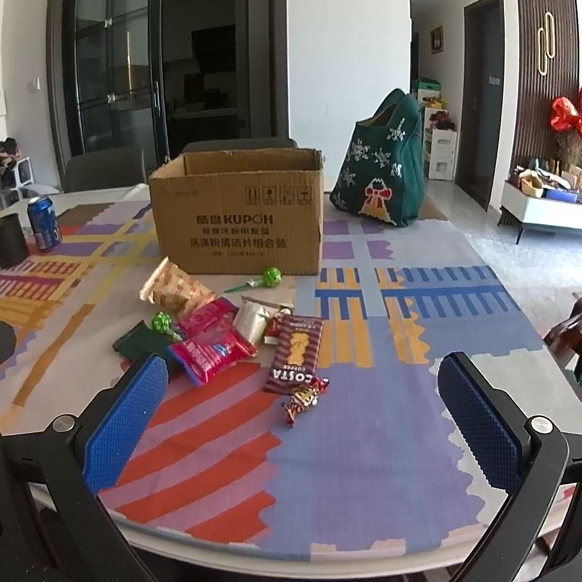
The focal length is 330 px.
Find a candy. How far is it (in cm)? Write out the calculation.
Pixel: (293, 366)
Edges: (276, 349), (316, 361)
Size in pixels = sqrt((316 - 276)^2 + (361 - 349)^2) = 42 px
Real size ≈ 4.1 cm
Depth = focal length * real size / size in pixels = 330 * 4.1 / 42 = 32.2 cm
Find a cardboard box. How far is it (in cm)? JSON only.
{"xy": [228, 211], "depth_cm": 41.2}
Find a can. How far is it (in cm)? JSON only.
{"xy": [41, 209], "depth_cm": 50.9}
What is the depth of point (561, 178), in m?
2.020
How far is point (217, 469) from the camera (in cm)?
21.2
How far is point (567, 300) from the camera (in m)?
1.487
